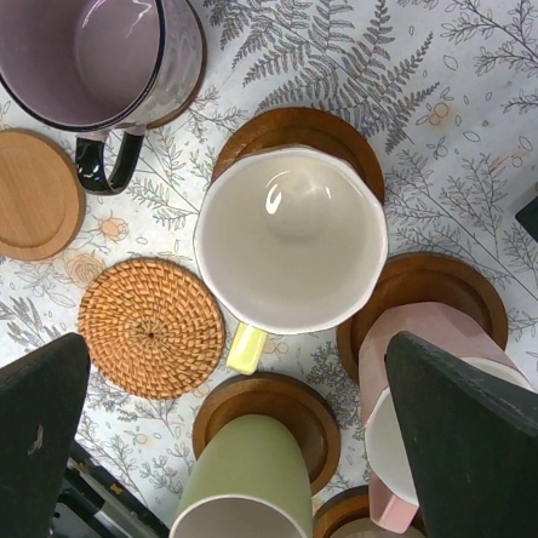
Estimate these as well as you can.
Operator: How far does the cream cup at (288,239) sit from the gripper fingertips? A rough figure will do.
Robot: About 178 millimeters.
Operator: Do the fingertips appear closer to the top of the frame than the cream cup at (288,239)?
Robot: No.
